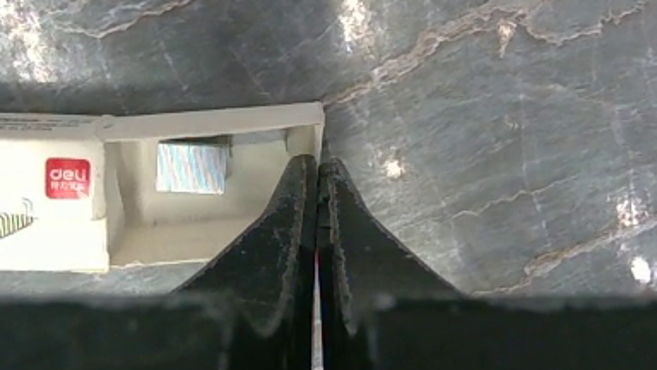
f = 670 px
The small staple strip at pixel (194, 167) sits 14.7 cm from the camera.
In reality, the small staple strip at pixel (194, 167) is 1.5 cm wide.
